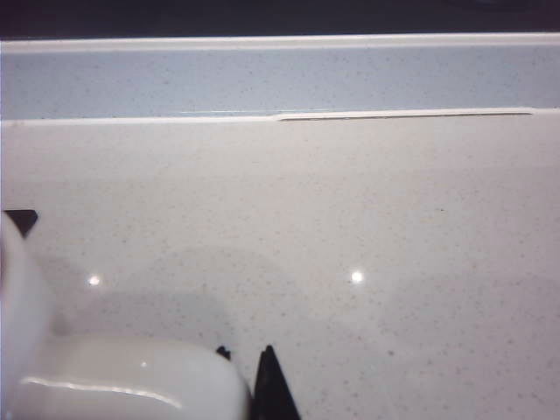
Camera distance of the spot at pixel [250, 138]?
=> 27.9cm
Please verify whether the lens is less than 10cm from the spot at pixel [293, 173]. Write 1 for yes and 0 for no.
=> 0
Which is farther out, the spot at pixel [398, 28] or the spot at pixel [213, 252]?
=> The spot at pixel [398, 28]
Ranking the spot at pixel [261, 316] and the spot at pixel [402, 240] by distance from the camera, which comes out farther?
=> The spot at pixel [402, 240]
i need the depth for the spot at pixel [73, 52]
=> 26.3cm
